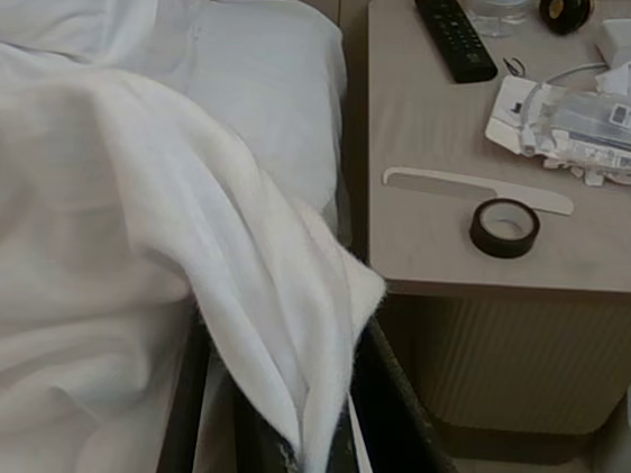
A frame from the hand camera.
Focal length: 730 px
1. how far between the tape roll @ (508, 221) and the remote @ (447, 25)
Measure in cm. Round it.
32 cm
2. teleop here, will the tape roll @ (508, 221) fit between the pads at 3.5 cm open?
no
